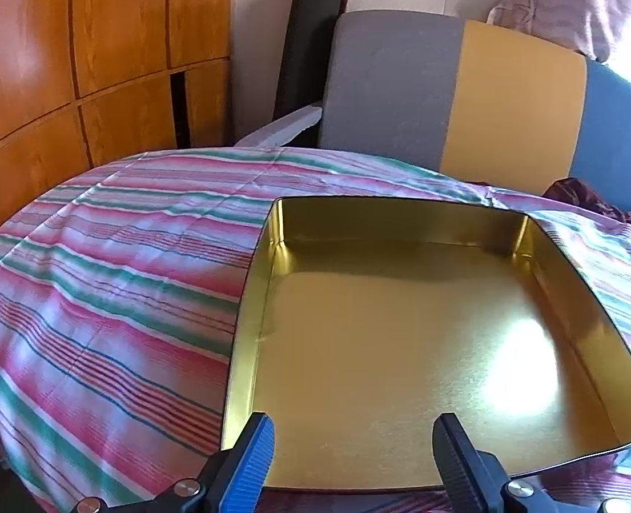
So how far is the point at (561, 418) from the point at (296, 33)? (Unit: centimetres) No need to be exact. about 120 centimeters
Give me the depth of the gold tin at (509, 361). (Unit: centimetres) No need to be exact. about 23 centimeters
quick q: the point at (595, 412) farther from cam than the point at (230, 275)? no
